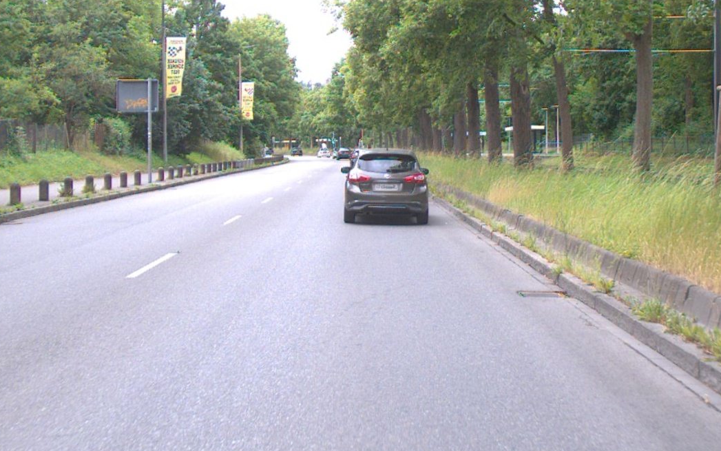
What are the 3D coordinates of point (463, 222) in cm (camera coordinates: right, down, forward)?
(224, -8, 2404)

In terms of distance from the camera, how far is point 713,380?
7558mm

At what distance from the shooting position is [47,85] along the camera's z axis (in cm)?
5107

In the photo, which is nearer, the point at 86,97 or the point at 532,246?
the point at 532,246

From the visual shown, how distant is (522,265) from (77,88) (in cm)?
4159

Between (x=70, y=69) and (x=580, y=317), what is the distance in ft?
152

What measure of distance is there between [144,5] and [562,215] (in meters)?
54.8

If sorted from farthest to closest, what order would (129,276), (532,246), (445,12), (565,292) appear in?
1. (445,12)
2. (532,246)
3. (129,276)
4. (565,292)

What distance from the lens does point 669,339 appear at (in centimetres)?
866

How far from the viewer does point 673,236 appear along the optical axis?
10.7 meters

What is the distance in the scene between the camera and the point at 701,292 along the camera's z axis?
941 cm

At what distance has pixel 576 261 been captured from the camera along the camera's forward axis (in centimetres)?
1326

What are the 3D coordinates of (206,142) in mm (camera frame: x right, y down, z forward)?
(-11046, -5719, 79660)

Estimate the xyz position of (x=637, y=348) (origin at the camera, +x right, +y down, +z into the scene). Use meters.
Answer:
(2.16, 0.91, 8.70)

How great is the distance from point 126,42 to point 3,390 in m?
56.7

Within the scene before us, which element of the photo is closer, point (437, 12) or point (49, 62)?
point (437, 12)

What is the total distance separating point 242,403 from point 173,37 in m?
67.3

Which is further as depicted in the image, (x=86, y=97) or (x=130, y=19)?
(x=130, y=19)

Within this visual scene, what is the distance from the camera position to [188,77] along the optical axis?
7175cm

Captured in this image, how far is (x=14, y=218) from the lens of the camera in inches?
969

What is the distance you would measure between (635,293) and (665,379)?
2793mm

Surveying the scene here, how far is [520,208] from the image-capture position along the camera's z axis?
824 inches

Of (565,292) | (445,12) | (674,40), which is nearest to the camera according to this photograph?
(565,292)
